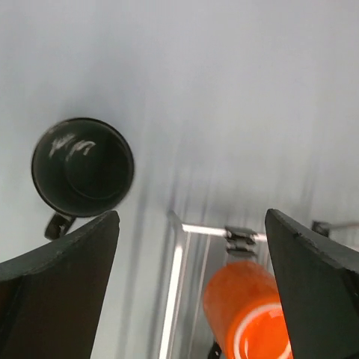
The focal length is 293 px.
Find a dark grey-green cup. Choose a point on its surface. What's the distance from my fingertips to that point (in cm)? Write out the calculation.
Where the fingertips would meet: at (191, 216), depth ≈ 14.9 cm
Dark grey-green cup: at (83, 167), depth ≈ 33.8 cm
Ahead = object depth - fingertip depth = 33.8 - 14.9 = 18.9 cm
Right of the fingertips ≈ -12.7 cm
Down from the fingertips ≈ -3.4 cm
Distance = √(ahead² + right² + down²) = √(18.9² + (-12.7)² + (-3.4)²) = 23.0 cm
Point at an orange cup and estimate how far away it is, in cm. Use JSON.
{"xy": [248, 306], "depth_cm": 25.1}
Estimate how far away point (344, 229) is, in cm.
40.0
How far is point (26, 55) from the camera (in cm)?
32.3
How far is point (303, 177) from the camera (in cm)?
38.6
